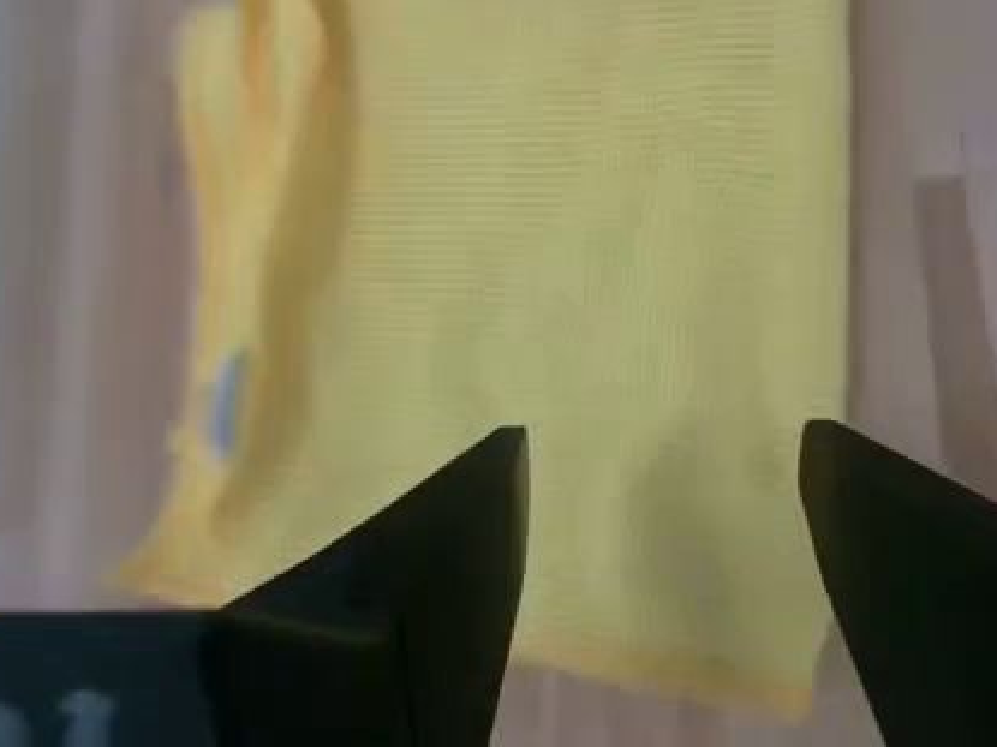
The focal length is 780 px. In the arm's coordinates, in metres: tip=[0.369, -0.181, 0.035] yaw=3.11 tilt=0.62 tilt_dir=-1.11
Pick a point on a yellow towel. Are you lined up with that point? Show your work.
Yellow towel: at (515, 90)
Where the gripper would land if lowered straight down: (705, 460)
Gap right in the image ≈ -0.036 m
Gap up in the image ≈ 0.076 m
Image right, in the arm's axes = (cos(yaw), sin(yaw)) = (cos(3.11), sin(3.11)) = (-1.000, 0.032)
Image up, in the arm's axes = (-sin(yaw), cos(yaw)) = (-0.032, -1.000)
Move = gap right × image right + gap up × image up = -0.036 × (-1.000, 0.032) + 0.076 × (-0.032, -1.000) = (0.034, -0.077) m
Goal = tip + move = (0.369, -0.181) + (0.034, -0.077) = (0.403, -0.258) m
Length of the move = √(0.034² + (-0.077)²) = 0.084 m
Lined up (within 0.02 m)? 0.084 ≥ 0.02, so no
